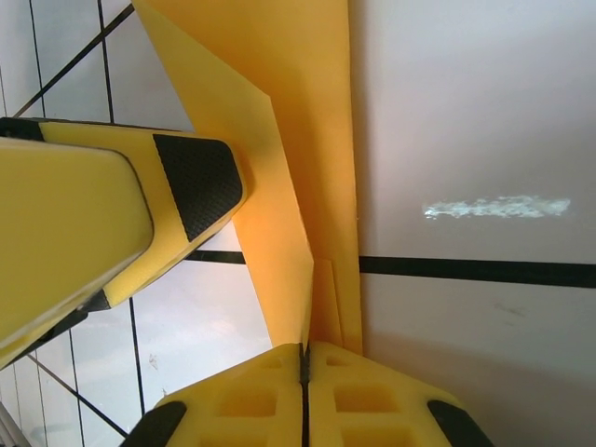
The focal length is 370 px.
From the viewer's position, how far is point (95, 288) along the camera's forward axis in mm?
55

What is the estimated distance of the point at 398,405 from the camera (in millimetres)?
63

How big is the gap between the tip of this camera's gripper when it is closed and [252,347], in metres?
0.030

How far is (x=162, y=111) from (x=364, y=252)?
0.326 feet

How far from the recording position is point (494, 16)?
0.211ft

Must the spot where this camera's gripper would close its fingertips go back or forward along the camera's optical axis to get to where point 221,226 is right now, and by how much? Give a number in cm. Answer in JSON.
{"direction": "forward", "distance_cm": 1.8}

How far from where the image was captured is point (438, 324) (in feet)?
0.251

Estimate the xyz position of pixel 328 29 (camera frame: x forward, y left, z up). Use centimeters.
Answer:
(8.1, -0.7, 4.4)

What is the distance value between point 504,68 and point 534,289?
39 mm

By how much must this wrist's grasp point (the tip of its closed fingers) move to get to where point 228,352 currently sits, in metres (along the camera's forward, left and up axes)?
(0.034, 0.026, -0.009)

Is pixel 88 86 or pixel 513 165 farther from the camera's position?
pixel 88 86

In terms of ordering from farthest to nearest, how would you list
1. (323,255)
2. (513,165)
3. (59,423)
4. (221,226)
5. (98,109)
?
(59,423) > (98,109) > (221,226) > (323,255) > (513,165)

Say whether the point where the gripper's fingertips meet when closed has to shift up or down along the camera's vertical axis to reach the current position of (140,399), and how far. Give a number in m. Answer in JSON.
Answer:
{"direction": "down", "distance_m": 0.050}

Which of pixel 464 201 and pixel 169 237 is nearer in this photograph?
pixel 464 201

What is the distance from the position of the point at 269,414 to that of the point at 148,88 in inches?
5.08

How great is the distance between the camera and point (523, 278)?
6.5 cm

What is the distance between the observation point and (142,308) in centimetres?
16.8

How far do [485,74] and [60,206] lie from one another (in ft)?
0.239

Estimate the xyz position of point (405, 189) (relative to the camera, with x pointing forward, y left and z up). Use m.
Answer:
(0.078, -0.023, 0.008)

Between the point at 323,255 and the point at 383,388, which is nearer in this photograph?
the point at 383,388

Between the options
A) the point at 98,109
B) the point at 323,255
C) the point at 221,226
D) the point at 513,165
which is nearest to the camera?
the point at 513,165

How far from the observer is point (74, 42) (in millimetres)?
190

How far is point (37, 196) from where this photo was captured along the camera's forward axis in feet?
0.159

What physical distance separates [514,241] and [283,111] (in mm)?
58

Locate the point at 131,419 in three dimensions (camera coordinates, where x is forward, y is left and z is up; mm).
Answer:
(189, 86, -99)

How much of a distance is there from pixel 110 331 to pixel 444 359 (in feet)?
0.590

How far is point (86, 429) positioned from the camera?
0.241 meters
